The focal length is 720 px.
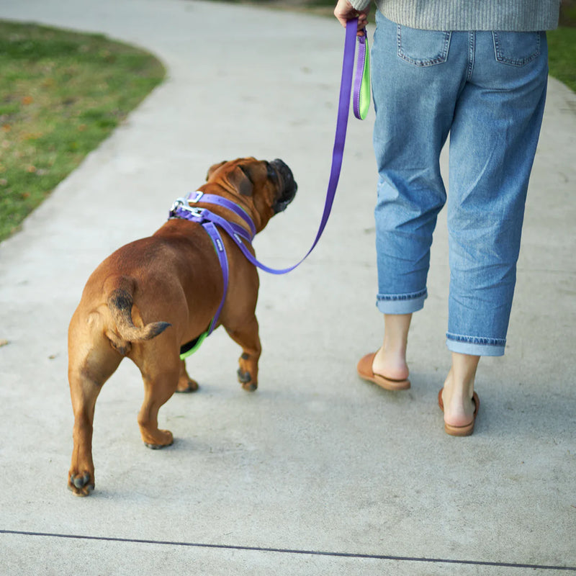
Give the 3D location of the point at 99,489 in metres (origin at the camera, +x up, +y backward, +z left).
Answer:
(-0.73, -2.63, 0.69)

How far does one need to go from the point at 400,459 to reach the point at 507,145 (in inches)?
48.7

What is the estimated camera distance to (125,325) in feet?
7.47

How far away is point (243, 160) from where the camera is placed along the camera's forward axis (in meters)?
3.20

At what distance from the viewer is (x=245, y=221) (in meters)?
3.08

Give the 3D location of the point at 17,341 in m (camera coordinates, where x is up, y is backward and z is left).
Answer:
(-0.26, -3.53, 1.32)

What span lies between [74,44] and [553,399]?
8.67 meters

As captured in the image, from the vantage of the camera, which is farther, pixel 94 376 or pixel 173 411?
pixel 173 411

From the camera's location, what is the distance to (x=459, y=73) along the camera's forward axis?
248cm

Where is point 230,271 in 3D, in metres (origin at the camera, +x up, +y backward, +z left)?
(0.07, -2.93, 0.23)

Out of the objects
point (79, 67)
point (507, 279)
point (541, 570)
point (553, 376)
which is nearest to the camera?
point (541, 570)

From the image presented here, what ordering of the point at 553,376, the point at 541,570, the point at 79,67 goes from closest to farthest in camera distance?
the point at 541,570 < the point at 553,376 < the point at 79,67

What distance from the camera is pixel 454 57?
8.03ft

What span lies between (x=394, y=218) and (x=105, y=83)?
6104 mm

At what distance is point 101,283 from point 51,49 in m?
8.03

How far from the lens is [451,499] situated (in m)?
2.59

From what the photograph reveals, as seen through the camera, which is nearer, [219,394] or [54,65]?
[219,394]

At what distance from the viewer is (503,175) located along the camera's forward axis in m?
2.63

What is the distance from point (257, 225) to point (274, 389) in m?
0.74

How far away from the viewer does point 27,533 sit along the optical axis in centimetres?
242

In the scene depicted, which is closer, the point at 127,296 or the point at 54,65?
the point at 127,296

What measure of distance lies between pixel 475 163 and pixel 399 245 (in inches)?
18.8

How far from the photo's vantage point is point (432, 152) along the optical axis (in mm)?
2725
